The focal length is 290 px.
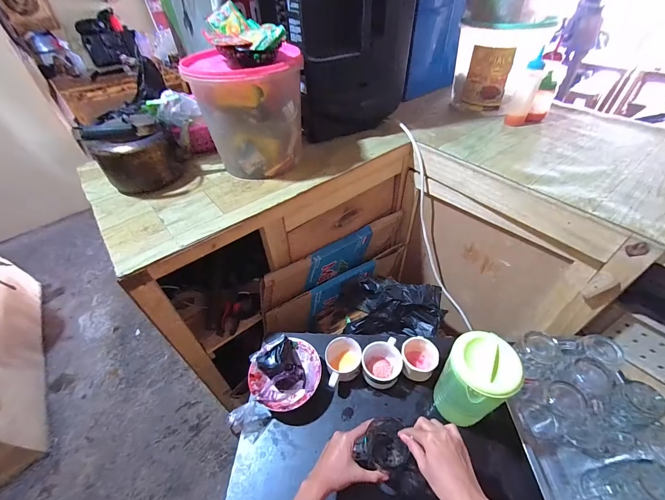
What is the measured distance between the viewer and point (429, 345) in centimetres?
65.7

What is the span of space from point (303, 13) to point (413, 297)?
0.71 meters

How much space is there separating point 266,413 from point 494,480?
0.45 metres

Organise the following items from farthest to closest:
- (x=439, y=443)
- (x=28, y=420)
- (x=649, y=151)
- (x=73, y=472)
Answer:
1. (x=28, y=420)
2. (x=73, y=472)
3. (x=649, y=151)
4. (x=439, y=443)

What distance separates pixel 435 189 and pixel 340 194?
0.30 metres

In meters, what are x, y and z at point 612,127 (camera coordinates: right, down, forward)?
(0.798, -0.348, 0.844)

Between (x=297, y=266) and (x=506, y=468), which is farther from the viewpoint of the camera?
(x=297, y=266)

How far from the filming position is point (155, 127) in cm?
63.1

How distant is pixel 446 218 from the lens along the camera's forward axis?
0.88 meters

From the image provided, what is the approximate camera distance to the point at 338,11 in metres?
0.65

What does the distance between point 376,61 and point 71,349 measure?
5.929ft

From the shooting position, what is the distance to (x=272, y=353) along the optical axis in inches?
25.62

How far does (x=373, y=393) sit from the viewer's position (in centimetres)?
64.4

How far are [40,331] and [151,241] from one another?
1565 mm

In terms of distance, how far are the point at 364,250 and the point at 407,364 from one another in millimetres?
395

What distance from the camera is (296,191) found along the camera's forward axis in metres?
0.67

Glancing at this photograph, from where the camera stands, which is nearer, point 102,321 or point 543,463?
point 543,463

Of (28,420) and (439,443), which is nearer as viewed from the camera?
(439,443)

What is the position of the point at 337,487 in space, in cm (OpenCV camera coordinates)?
(0.8, 36.7, 45.2)

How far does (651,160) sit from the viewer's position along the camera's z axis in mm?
714

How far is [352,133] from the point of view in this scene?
0.87 meters

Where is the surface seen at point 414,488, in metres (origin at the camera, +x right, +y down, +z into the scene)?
(0.148, 0.434, 0.532)

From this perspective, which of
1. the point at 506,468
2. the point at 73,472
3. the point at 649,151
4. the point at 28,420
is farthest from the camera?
the point at 28,420
